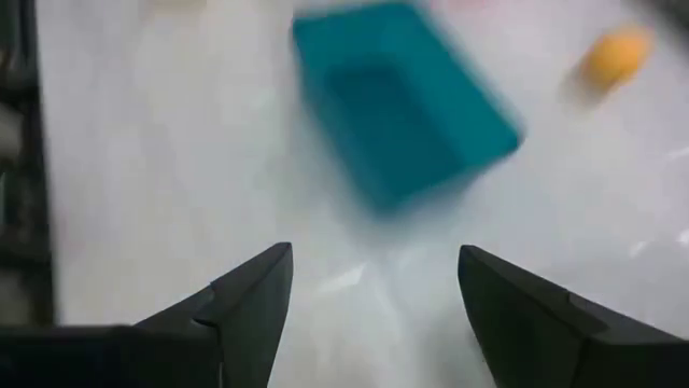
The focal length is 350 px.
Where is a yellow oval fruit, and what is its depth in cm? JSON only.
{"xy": [618, 54], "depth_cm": 36.4}
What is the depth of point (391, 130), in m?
0.338
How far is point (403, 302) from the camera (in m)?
0.273
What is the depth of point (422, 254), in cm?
29.1
